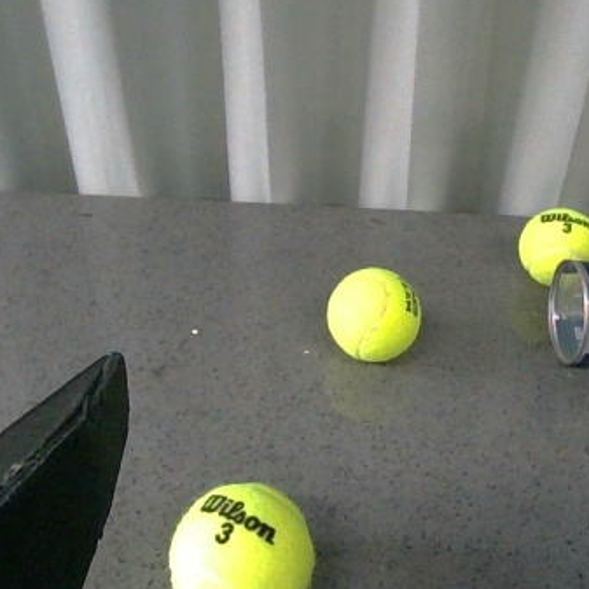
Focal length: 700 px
I need to move sideways to line up with the tennis ball at (242, 549), and the move is 2.1 inches to the left.
The scene depth at the tennis ball at (242, 549) is 12.1 inches.
